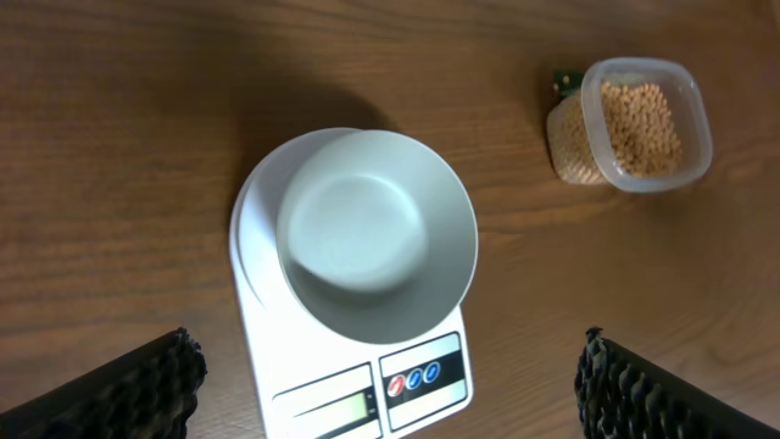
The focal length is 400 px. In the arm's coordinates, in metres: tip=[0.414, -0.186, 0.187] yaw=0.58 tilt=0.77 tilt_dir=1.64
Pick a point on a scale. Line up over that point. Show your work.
Scale: pixel (345, 389)
Where the gripper would land: (278, 321)
Offset right in the picture: about 0.047 m
Offset up in the picture: about -0.045 m
Picture right, in the arm's axes = (cos(yaw), sin(yaw)) = (cos(0.58), sin(0.58)) = (0.836, 0.548)
Picture up, in the arm's axes = (-sin(yaw), cos(yaw)) = (-0.548, 0.836)
Move = offset right * picture right + offset up * picture up = 0.047 * (0.836, 0.548) + (-0.045) * (-0.548, 0.836) = (0.064, -0.012) m
Goal = tip + move = (0.414, -0.186) + (0.064, -0.012) = (0.478, -0.198) m
Distance to move = sqrt(0.064^2 + (-0.012)^2) = 0.065 m
Lined up already (within 0.02 m)? 0.065 >= 0.02, so no
